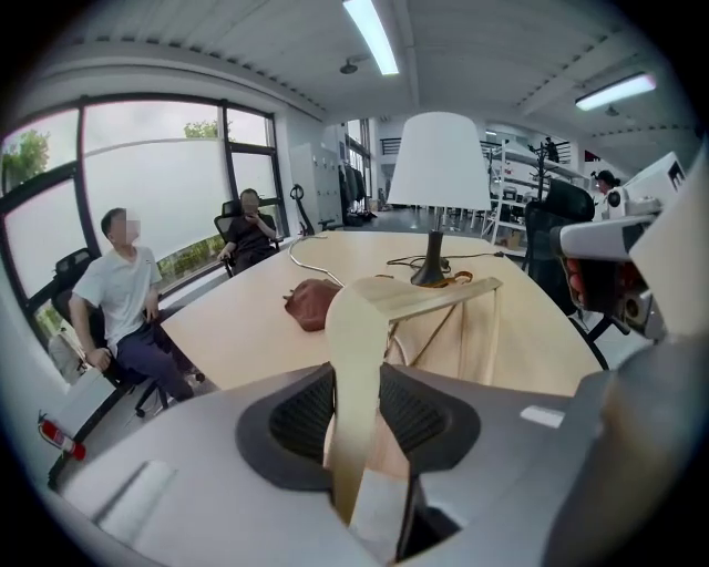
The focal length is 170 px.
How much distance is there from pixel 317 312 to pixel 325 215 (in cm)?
266.7

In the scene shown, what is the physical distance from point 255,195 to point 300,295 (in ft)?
5.50

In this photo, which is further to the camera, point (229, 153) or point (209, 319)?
point (229, 153)

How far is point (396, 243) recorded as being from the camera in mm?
763

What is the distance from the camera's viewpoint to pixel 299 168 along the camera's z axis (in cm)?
222.0

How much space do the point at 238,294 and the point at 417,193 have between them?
0.51 metres

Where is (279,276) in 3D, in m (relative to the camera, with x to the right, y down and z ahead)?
(-0.238, -0.018, 0.508)

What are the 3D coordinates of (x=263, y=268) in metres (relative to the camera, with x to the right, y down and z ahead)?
(-0.341, -0.050, 0.579)

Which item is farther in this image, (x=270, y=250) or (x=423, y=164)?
(x=270, y=250)

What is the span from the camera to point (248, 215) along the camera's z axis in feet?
4.58

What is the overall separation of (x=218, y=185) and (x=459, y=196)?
2.50 metres

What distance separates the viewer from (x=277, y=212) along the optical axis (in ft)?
8.53

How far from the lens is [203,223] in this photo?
58.52 inches

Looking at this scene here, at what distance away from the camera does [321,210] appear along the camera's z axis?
2.54 metres

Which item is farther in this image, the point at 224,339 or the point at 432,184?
the point at 224,339

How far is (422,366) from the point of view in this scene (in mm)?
207

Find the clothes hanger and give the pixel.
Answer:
(438,296)

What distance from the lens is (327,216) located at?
2.73m
